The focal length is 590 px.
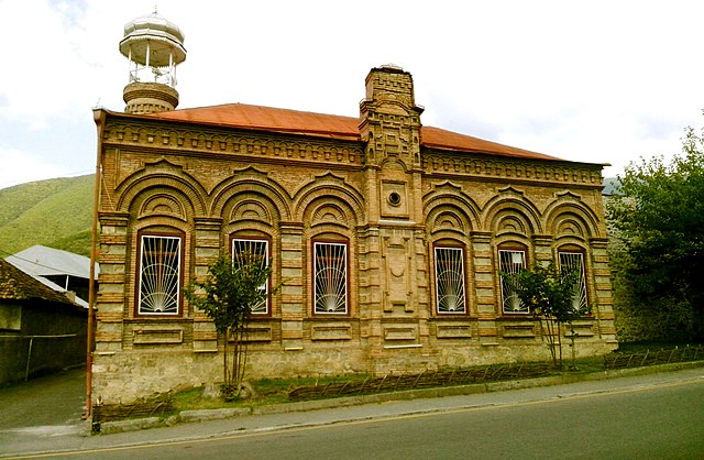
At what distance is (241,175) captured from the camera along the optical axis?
57.7 feet

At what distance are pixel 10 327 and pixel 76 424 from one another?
10.2 metres

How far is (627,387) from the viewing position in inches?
563

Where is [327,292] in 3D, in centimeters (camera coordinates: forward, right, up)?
(1791, -75, -189)

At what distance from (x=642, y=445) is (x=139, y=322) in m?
12.5

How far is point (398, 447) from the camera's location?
857 centimetres

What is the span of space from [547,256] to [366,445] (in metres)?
13.9

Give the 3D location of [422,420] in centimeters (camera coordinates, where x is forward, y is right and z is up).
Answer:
(1111, 134, -359)

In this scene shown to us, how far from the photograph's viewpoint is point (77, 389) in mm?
20359

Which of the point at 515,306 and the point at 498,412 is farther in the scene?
the point at 515,306

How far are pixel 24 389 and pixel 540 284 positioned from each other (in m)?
17.7

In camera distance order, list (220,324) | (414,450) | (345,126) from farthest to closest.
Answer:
(345,126) → (220,324) → (414,450)

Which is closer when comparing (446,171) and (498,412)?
(498,412)

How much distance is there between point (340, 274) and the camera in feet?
59.7

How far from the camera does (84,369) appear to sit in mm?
28250

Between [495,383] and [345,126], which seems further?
[345,126]

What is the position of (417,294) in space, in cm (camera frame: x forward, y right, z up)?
(1831, 203, -200)

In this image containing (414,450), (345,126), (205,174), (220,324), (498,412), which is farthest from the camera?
(345,126)

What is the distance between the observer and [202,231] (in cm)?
1695

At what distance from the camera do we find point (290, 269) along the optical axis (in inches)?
691

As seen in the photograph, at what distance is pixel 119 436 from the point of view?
447 inches

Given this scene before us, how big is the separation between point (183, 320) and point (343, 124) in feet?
32.4

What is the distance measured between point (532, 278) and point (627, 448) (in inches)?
388
